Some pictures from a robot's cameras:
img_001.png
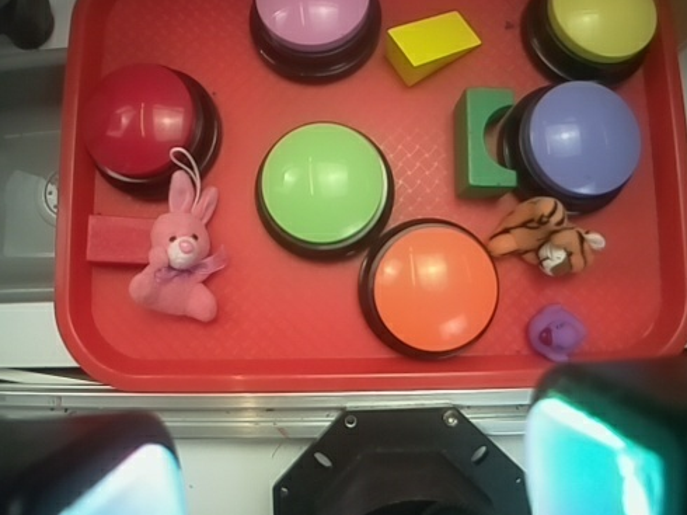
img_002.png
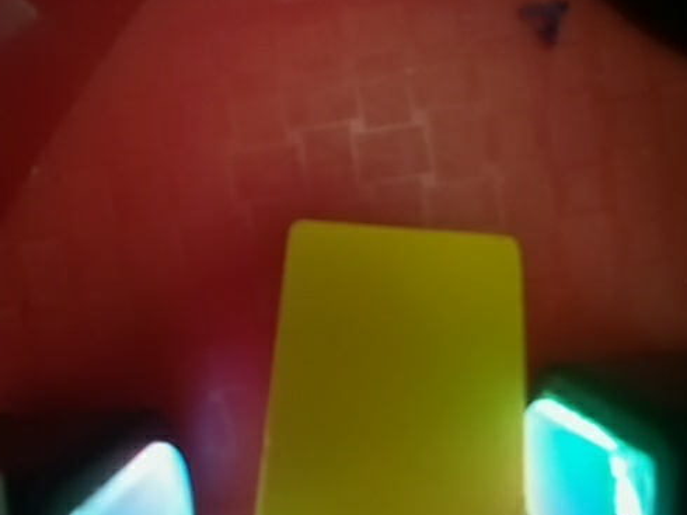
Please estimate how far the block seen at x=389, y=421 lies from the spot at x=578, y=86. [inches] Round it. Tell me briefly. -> Approximately 2 inches.
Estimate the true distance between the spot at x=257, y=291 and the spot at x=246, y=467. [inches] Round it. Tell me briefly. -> Around 1 inch.
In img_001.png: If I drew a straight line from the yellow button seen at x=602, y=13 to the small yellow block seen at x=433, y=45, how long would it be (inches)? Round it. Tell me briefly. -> Around 4 inches, point to point.
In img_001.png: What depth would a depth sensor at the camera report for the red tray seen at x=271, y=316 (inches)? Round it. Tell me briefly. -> It's roughly 12 inches from the lens.
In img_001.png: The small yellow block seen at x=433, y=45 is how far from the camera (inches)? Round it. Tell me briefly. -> Roughly 12 inches from the viewpoint.
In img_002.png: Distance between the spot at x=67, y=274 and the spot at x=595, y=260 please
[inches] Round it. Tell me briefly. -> Around 3 inches, point to point.
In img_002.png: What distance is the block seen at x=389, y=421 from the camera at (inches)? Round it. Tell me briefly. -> The camera is 2 inches from the block seen at x=389, y=421.
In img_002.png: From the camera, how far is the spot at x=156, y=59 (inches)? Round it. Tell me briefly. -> The camera is 2 inches from the spot at x=156, y=59.
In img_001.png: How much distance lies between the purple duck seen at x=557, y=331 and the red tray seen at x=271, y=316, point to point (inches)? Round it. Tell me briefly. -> 7 inches
